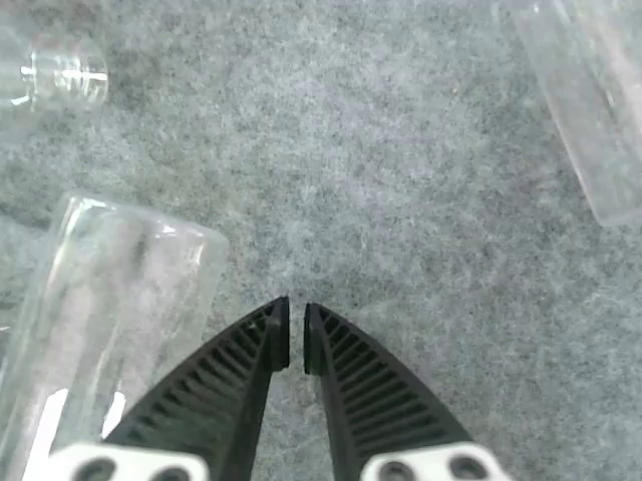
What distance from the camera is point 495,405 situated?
13.8cm

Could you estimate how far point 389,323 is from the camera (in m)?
0.139

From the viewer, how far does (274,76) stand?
145mm

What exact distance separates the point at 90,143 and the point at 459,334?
0.422 feet

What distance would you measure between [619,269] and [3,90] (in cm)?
20.2

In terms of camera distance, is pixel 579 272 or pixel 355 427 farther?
pixel 579 272

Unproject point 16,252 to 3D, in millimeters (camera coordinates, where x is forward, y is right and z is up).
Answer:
(135, -94, -3)

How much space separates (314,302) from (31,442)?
0.092 metres

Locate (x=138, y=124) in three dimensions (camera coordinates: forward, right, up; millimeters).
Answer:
(142, -60, 37)

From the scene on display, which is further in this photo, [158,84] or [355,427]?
[158,84]

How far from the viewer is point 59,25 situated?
14.4 cm

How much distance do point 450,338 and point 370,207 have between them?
47 mm

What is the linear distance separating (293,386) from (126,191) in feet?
0.257

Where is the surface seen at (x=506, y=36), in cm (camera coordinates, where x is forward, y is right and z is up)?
(14.9, 5.8, 6.7)

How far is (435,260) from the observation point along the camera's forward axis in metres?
0.141

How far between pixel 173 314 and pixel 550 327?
0.380 feet

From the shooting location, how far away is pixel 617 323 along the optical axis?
0.142 meters

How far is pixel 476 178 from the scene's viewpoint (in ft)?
0.474

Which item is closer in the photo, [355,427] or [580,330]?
[355,427]

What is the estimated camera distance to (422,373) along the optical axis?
13.8 cm

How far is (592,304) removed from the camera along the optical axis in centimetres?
14.2
